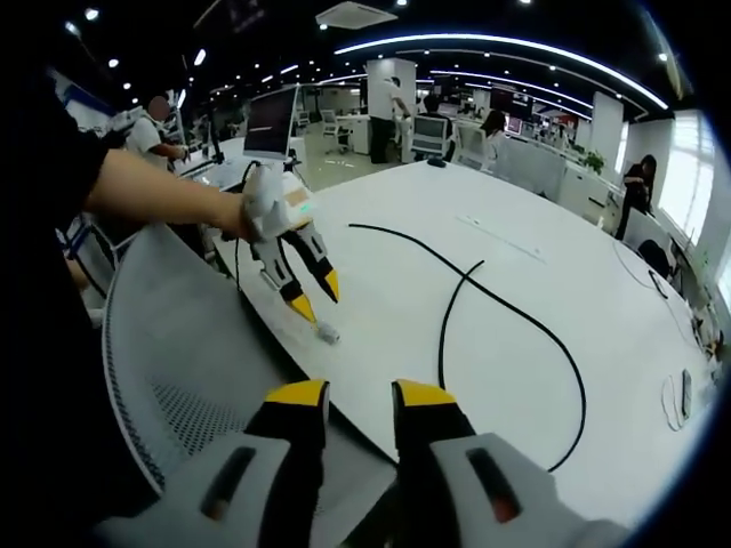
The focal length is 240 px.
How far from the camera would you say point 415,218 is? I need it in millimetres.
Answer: 646 mm
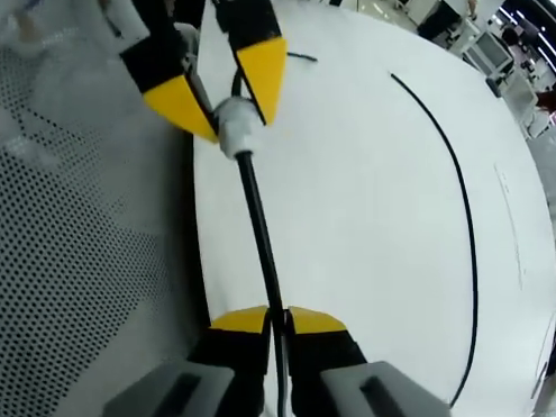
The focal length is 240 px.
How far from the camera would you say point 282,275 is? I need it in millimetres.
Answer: 192 mm
